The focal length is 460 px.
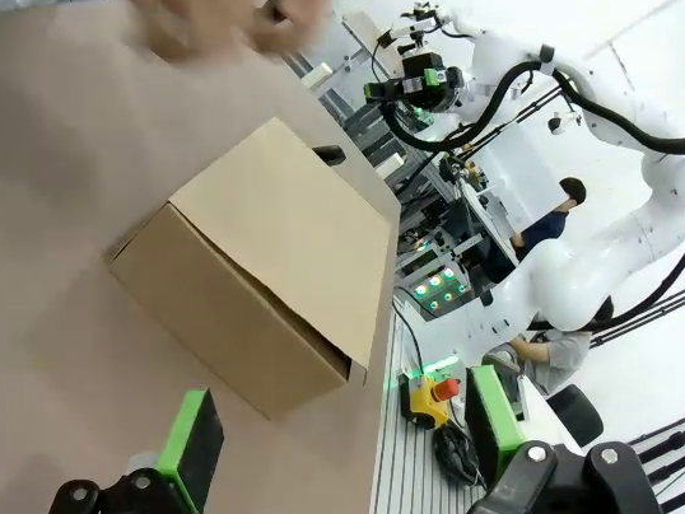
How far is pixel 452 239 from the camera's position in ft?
9.507

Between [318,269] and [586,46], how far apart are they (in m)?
4.148

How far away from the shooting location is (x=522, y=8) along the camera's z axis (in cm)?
335.5

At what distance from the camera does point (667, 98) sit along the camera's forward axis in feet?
10.976

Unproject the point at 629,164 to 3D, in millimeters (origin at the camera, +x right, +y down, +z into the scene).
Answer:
(2379, -760, 3263)

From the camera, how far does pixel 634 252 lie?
71.4 cm

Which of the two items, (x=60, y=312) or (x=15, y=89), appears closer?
(x=60, y=312)

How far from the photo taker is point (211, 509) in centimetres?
26.8

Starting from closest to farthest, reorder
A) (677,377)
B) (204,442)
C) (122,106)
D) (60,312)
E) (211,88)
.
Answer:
(204,442) < (60,312) < (122,106) < (211,88) < (677,377)

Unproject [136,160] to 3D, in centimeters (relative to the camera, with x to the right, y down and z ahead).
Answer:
(-18.8, -8.8, 38.9)

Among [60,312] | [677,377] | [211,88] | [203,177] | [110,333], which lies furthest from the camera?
[677,377]

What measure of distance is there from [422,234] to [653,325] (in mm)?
1637

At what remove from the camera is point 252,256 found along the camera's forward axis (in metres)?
0.309

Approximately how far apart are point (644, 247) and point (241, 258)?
2.389ft

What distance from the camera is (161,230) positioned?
0.924 feet

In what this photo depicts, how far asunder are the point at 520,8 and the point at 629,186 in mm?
1767

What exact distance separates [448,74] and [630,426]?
239.1 centimetres

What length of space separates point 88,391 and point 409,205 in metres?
2.560

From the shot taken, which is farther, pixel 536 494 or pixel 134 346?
pixel 134 346

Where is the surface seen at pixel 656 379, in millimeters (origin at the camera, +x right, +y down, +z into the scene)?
(1827, 712, 2186)

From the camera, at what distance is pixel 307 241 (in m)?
0.379

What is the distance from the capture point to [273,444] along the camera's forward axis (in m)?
0.348

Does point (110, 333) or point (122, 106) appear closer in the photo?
point (110, 333)
